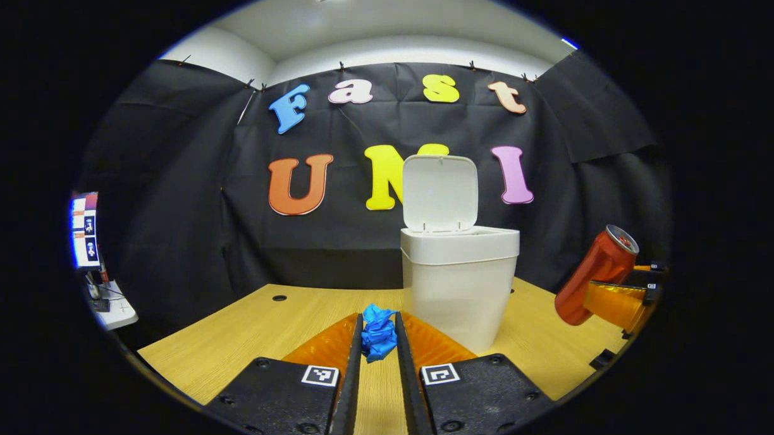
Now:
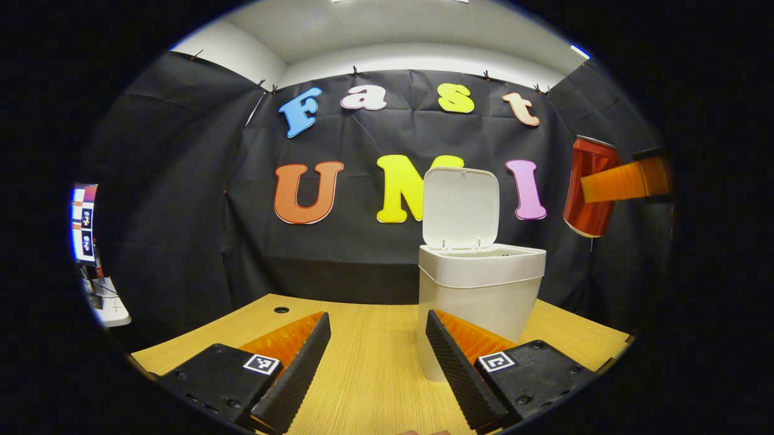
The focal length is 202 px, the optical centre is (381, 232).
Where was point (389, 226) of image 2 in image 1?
[379, 213]
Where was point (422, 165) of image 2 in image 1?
[408, 154]
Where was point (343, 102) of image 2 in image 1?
[331, 97]
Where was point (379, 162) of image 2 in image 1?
[366, 152]
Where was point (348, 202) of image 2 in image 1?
[339, 191]
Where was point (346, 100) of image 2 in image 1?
[333, 95]
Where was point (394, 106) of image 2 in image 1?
[380, 99]
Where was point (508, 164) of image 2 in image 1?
[493, 151]
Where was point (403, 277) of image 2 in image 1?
[393, 262]
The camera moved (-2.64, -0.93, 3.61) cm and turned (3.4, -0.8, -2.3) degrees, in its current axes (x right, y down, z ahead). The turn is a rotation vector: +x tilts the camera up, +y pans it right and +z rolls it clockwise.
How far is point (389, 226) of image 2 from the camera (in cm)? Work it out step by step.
Same point in image 1: (379, 213)
Lens distortion: small
With the camera's turn undone = (379, 213) rotated by (-3.4, 0.8, 2.3) degrees = (382, 225)
Disparity in x = 382 - 389 = -7 px, too small to triangulate
Estimated depth ~ 70.9 cm
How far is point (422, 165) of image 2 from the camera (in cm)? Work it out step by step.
Same point in image 1: (408, 154)
Lens distortion: too large to triangulate
Estimated depth ~ 72.1 cm
